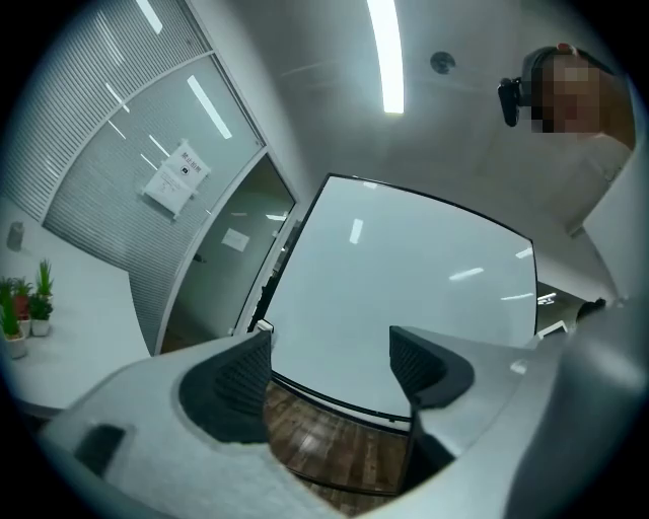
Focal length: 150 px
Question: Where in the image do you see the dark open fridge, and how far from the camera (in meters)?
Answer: Not in view.

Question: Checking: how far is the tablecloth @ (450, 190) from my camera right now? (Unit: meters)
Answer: Can't see any tablecloth.

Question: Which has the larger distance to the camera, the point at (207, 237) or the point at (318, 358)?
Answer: The point at (207, 237).

